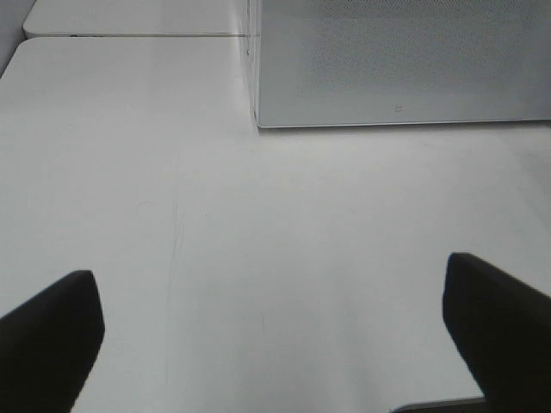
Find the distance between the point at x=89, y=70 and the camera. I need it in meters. Roughly 0.611 m.
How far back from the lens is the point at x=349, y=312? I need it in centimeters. Roughly 38.7 cm.
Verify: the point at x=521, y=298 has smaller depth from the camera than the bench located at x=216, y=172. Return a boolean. True
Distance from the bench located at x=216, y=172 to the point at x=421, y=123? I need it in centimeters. Roughly 27.1 cm.
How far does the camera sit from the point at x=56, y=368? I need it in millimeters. Roughly 98 mm.
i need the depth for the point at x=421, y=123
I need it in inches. Roughly 21.7 in.
